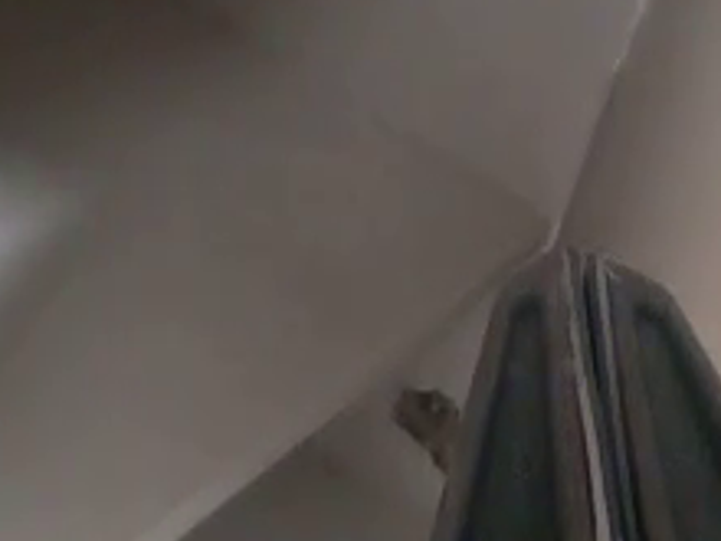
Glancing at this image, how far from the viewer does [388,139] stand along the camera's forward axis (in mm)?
543

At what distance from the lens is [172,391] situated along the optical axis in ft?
1.340

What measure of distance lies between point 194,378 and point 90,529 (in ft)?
0.243

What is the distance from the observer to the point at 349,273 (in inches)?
18.45

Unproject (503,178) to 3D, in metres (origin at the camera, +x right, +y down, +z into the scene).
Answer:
(0.070, -0.044, 0.513)

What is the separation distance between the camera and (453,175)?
0.528m

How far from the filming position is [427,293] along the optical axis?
18.36 inches

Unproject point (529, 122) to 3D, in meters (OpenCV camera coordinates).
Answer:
(0.079, -0.067, 0.488)

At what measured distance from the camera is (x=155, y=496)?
374 millimetres

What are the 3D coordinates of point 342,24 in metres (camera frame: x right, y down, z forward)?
(-0.006, -0.119, 0.534)

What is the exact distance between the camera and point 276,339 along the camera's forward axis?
435 mm

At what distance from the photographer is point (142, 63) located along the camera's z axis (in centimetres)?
55.5

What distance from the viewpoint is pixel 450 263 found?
48.2 cm
